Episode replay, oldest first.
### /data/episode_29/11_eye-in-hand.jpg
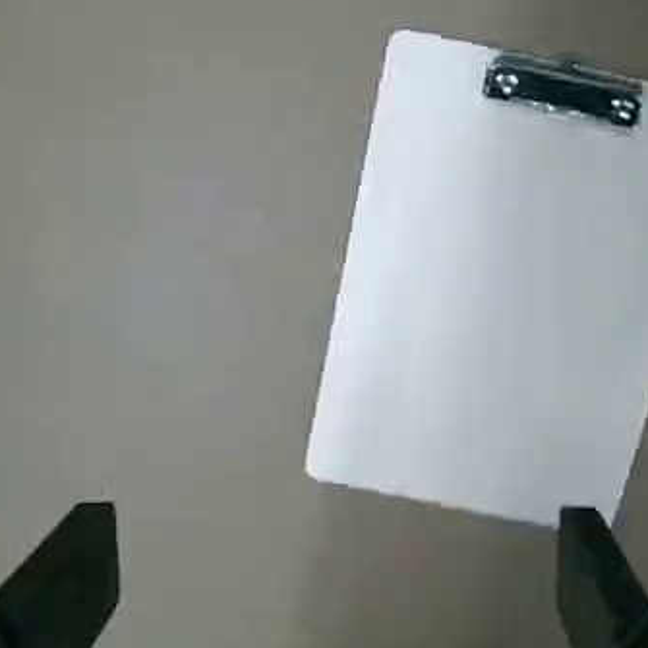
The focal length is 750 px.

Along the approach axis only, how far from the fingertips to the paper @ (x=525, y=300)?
About 34.3cm.
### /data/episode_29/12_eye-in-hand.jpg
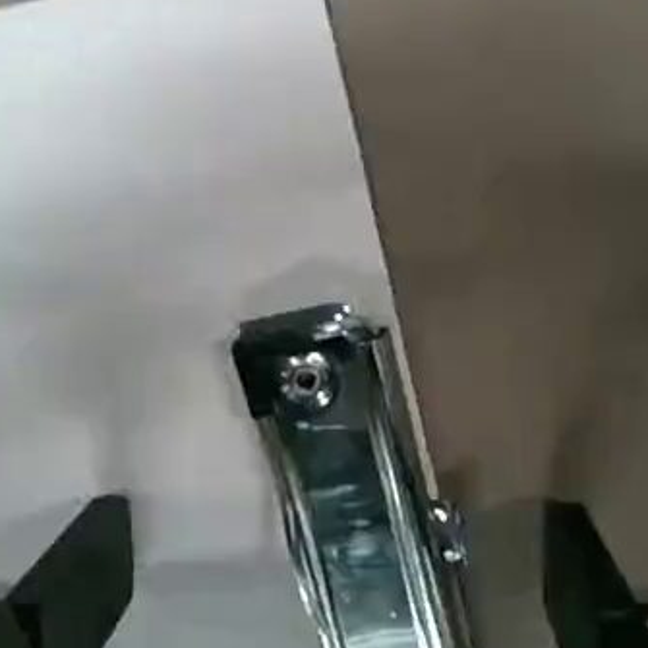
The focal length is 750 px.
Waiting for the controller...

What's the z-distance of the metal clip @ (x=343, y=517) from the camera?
About 13.8cm.
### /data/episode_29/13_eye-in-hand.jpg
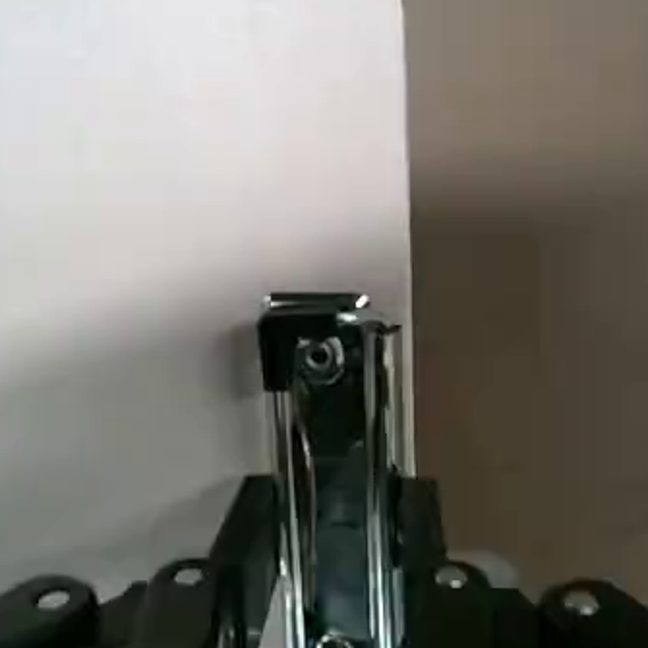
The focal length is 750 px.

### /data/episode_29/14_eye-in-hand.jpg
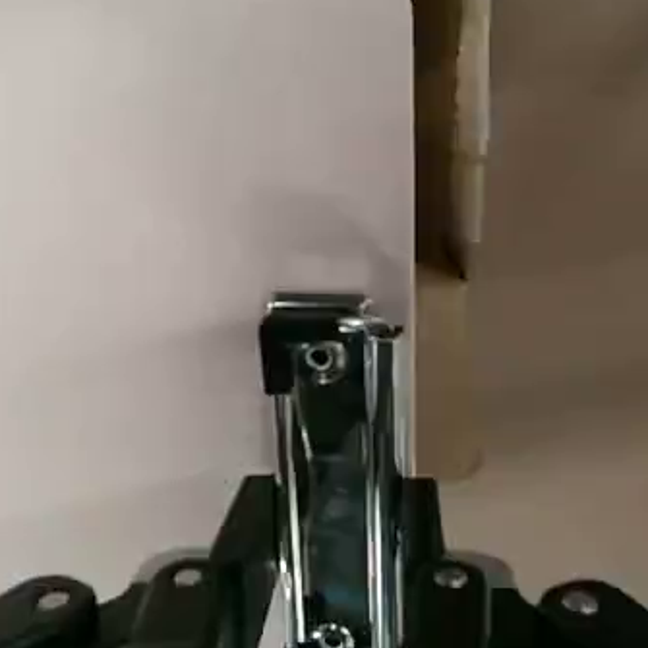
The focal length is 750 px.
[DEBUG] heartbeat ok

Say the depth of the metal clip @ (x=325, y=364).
About 15.3cm.
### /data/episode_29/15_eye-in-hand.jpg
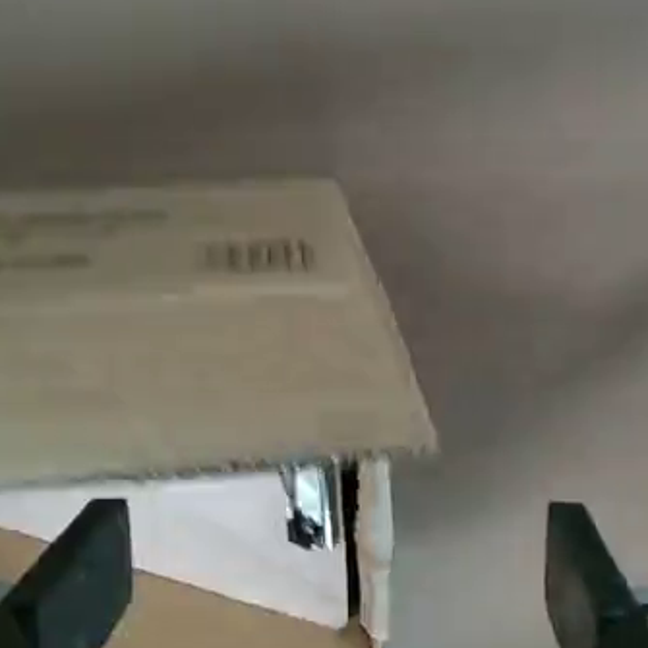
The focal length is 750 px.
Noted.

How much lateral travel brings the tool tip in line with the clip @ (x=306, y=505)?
3.8cm to the left.
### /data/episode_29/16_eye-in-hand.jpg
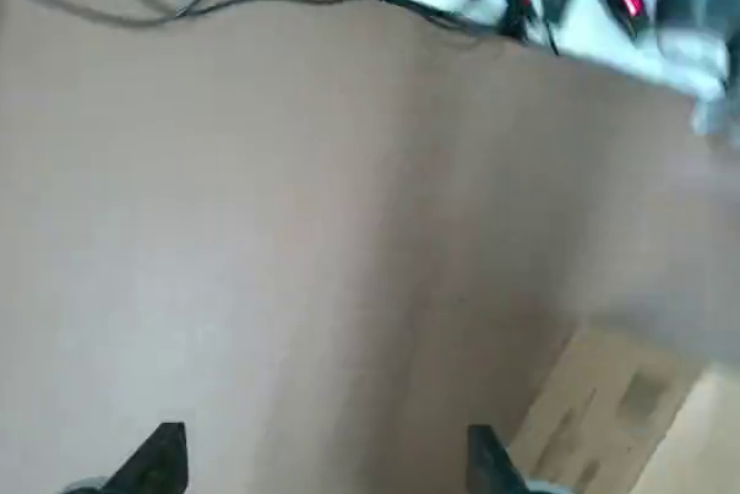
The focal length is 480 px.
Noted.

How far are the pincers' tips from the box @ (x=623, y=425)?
About 42.8cm.
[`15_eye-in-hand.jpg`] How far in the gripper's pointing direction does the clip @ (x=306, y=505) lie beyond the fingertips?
About 24.6cm.
